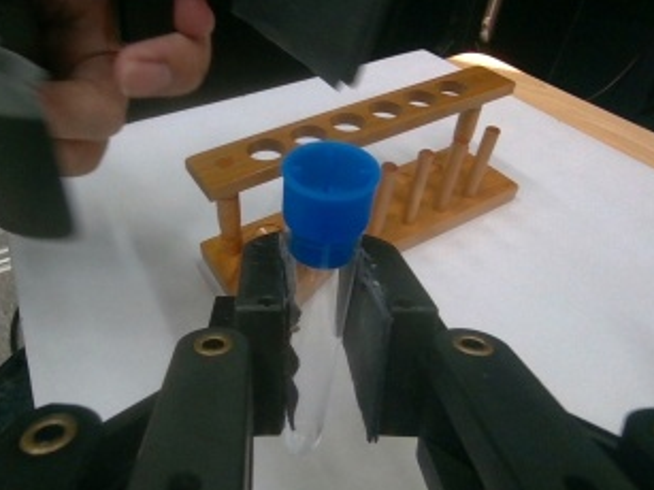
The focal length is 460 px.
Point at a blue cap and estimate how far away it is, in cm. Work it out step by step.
Pixel: (331, 171)
Edge pixels: (331, 141), (331, 267)
Size in the image = 267 − 141 = 126 px
Physical size ≈ 1.9 cm
Depth = focal length × physical size / size in the image = 460 × 1.9 / 126 = 6.9 cm
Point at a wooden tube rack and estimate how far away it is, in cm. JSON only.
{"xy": [448, 190], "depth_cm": 32.2}
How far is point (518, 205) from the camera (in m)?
0.360
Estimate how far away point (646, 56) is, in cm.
122.8
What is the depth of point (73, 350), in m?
0.277
